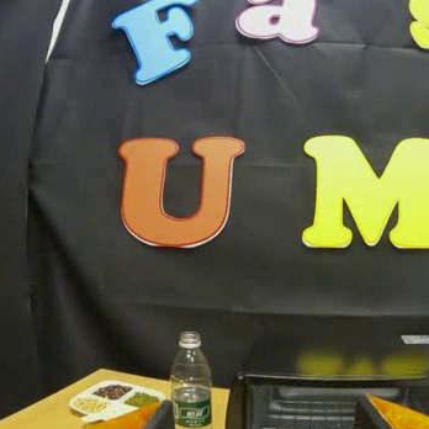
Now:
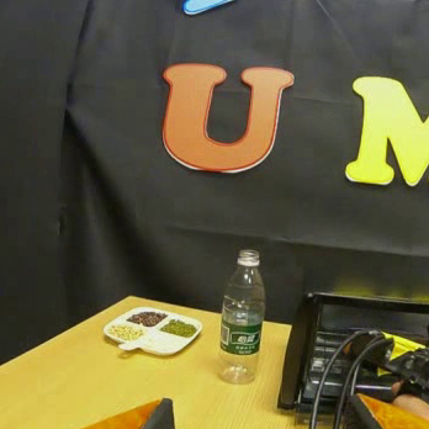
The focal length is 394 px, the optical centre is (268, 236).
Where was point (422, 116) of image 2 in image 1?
[377, 172]
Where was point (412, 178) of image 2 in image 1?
[371, 237]
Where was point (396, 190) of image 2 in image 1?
[356, 251]
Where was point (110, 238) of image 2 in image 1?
[80, 315]
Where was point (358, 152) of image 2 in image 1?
[314, 216]
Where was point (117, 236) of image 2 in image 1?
[86, 310]
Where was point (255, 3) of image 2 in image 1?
[203, 67]
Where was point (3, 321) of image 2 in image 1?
out of view
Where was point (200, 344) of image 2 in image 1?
hidden
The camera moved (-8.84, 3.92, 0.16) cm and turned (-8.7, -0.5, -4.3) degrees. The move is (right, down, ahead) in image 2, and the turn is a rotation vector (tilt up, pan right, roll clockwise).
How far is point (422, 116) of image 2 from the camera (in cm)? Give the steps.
In image 1: (377, 172)
Lens distortion: too large to triangulate
Depth: about 87.2 cm
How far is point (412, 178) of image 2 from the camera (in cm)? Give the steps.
In image 1: (371, 237)
Lens distortion: too large to triangulate
Depth: about 88.5 cm
